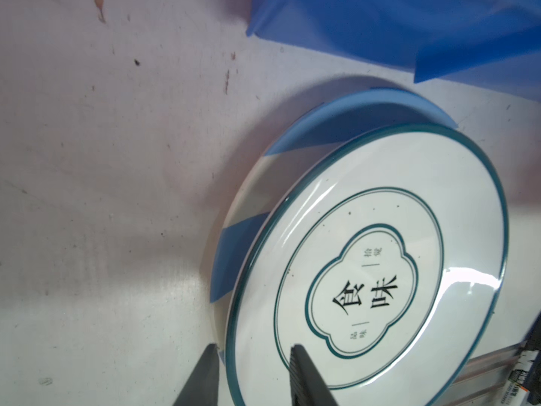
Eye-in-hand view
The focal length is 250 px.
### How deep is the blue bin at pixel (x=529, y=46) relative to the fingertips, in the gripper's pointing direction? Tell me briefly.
Roughly 0.043 metres ahead of the tips.

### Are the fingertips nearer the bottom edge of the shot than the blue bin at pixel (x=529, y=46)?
Yes.

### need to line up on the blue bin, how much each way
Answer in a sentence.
I'd say 0.099 metres right and 0.098 metres up.

